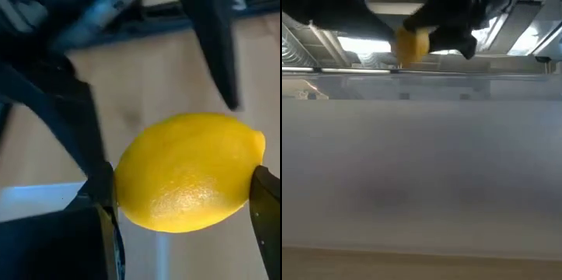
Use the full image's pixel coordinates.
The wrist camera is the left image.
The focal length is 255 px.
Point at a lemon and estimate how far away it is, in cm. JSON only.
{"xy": [187, 171], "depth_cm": 9.6}
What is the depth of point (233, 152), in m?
0.101
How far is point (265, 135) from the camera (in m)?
0.336
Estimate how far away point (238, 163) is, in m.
0.100
